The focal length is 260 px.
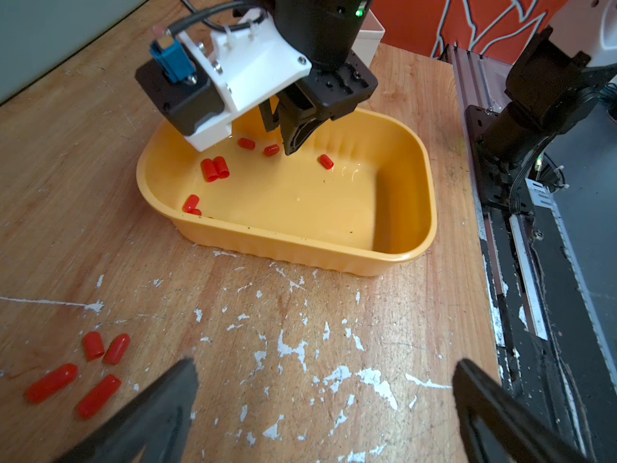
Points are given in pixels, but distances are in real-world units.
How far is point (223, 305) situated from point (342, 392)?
117mm

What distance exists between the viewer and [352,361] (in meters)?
0.217

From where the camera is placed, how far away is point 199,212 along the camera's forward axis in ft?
0.854

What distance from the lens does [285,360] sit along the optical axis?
0.211 m

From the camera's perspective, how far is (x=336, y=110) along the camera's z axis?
189mm

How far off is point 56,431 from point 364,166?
0.334 metres

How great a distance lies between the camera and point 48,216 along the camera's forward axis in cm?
24.1

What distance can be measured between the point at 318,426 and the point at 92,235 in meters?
0.241

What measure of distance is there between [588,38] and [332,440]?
0.409 m

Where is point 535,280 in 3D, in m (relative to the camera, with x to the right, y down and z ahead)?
(0.257, 0.052, 0.282)

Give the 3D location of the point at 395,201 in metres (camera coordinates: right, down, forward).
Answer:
(0.099, -0.032, 0.288)

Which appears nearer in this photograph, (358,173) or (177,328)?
(177,328)

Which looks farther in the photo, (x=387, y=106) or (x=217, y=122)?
(x=387, y=106)

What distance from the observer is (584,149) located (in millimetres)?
420

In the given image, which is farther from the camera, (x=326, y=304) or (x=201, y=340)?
(x=326, y=304)

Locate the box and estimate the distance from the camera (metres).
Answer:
(307, 248), 0.197 metres

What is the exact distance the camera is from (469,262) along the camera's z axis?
0.920 ft

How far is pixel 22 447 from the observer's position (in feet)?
0.558
